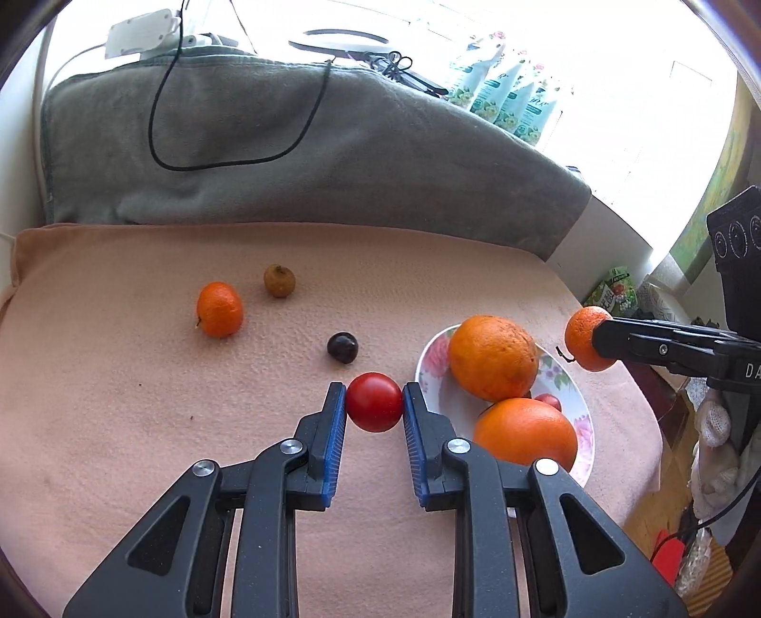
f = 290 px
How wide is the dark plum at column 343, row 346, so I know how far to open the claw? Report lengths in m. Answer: around 0.024 m
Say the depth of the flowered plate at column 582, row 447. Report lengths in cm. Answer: around 18.5 cm
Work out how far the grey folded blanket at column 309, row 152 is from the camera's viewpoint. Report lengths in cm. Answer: around 24.8 cm
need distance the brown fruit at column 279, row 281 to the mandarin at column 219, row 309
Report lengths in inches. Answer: around 2.5 in
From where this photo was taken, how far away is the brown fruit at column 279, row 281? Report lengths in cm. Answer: around 23.6 cm
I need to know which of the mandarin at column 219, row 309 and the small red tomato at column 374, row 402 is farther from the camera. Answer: the mandarin
